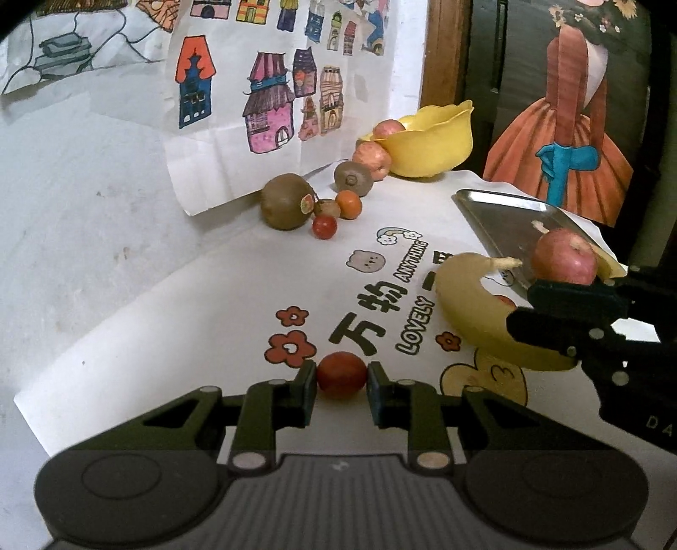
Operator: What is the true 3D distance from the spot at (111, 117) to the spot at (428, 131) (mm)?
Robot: It comes to 418 mm.
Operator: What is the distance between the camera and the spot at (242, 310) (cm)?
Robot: The depth is 21.4 cm.
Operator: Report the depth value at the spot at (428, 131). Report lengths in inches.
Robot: Looks like 16.5 in.
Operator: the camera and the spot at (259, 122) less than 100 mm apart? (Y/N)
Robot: N
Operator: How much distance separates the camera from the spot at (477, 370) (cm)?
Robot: Around 18.5 cm.
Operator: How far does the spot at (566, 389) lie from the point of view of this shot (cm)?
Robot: Looks like 17.1 cm.
